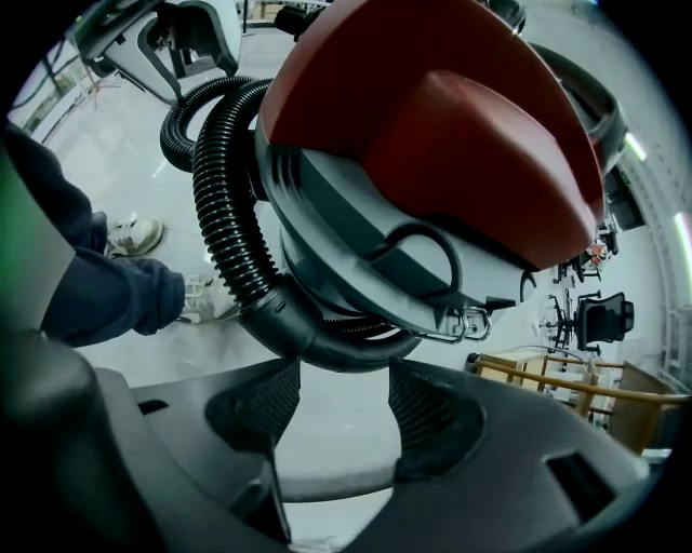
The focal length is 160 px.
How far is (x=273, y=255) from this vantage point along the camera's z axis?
40.6cm

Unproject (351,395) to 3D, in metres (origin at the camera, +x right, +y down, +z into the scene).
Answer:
(0.021, 0.310, 0.389)

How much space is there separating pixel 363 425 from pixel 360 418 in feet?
0.092

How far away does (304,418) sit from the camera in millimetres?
344

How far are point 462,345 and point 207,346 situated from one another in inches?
32.42

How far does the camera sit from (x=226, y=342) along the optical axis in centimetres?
33.0

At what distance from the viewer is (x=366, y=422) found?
1.255 ft

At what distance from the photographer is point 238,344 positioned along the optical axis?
0.338 metres

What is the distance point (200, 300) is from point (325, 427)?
436 mm

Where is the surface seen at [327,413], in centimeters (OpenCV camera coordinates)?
(-4.5, 34.9, 36.2)

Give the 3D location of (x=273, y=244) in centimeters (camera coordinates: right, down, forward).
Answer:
(-18.9, -9.8, 41.0)

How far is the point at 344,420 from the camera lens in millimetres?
369

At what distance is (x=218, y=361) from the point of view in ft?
1.034

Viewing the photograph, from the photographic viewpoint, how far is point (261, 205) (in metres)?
0.402

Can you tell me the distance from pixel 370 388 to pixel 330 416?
0.438 ft

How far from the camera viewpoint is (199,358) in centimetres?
30.1

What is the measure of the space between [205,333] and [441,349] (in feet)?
2.321
